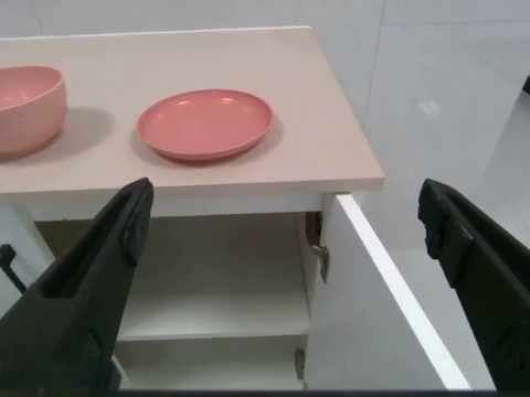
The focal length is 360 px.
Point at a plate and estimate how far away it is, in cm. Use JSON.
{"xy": [204, 125], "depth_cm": 47.7}
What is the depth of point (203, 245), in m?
0.780
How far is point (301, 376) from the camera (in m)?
0.762
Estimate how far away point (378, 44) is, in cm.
85.7
